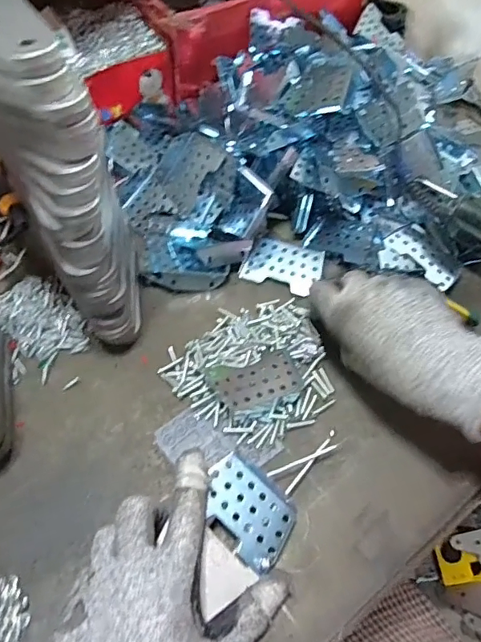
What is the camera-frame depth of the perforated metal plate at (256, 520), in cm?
31.4
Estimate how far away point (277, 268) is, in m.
0.440
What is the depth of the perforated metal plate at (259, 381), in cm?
37.7
